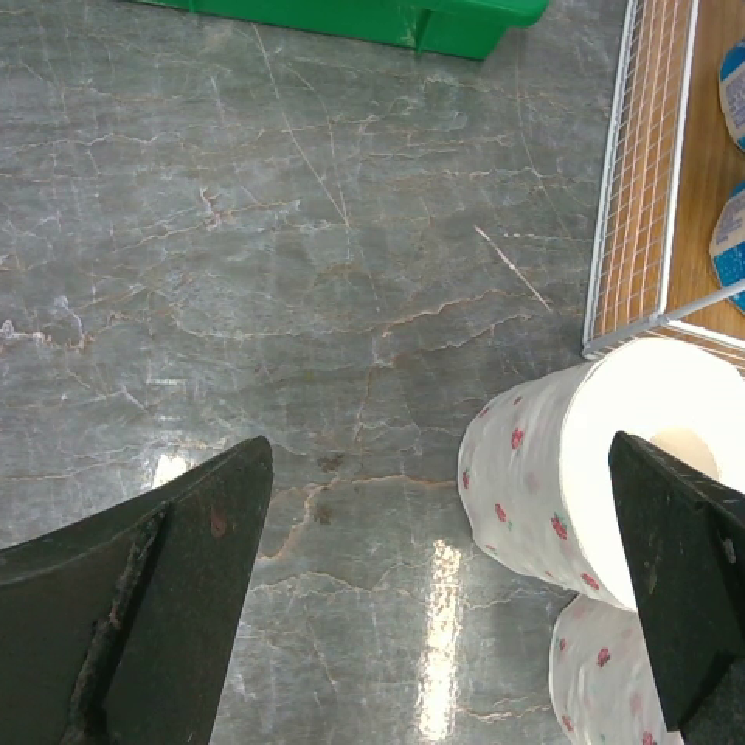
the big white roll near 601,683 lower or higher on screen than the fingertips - lower
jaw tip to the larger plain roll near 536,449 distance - 10.2cm
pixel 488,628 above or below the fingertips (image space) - below
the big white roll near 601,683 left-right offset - right 7.4cm
